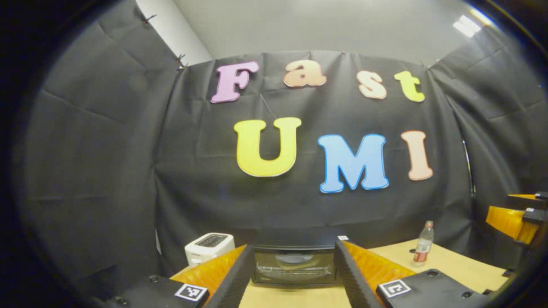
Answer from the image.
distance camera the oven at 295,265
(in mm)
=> 453 millimeters, roughly.
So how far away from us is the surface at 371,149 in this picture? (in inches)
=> It's roughly 32.6 inches from the lens.
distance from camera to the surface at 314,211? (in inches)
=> I'd say 31.1 inches.
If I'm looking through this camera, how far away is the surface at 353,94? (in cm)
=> About 94.1 centimeters from the camera.
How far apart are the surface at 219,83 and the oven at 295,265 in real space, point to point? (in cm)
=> Close to 126.3 centimeters.
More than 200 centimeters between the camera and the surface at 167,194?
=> no
